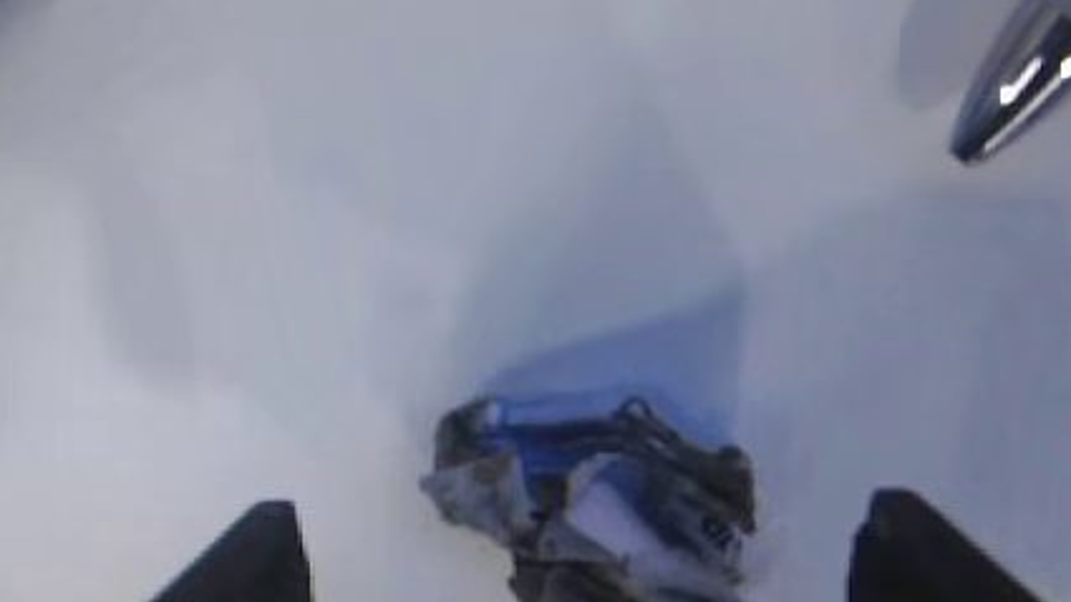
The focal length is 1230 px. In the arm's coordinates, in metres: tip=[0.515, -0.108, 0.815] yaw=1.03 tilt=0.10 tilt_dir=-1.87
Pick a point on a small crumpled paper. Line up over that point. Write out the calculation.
Small crumpled paper: at (608, 532)
Where the gripper would land: (570, 516)
Error right in the picture ≈ 0.004 m
Error up in the picture ≈ 0.000 m
Picture right, in the arm's axes = (cos(yaw), sin(yaw)) = (cos(1.03), sin(1.03)) = (0.515, 0.857)
Picture up, in the arm's axes = (-sin(yaw), cos(yaw)) = (-0.857, 0.515)
Move = error right × picture right + error up × picture up = 0.004 × (0.515, 0.857) + 0.000 × (-0.857, 0.515) = (0.002, 0.003) m
Target = tip + move = (0.515, -0.108) + (0.002, 0.003) = (0.517, -0.105) m
Distance to move = √(0.002² + 0.003²) = 0.004 m
Lined up before moving (within 0.02 m)? 0.004 < 0.02, so yes
